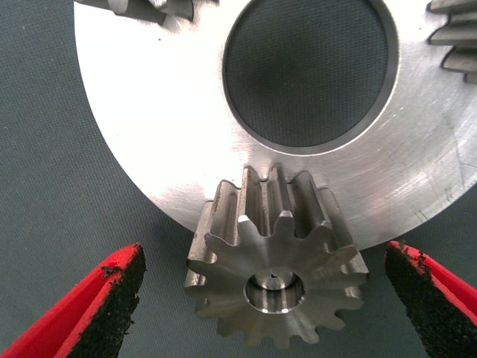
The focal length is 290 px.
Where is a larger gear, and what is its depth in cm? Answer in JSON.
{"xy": [276, 261], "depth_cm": 7.8}
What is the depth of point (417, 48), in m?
0.082
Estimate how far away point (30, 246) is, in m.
0.125
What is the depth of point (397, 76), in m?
0.086
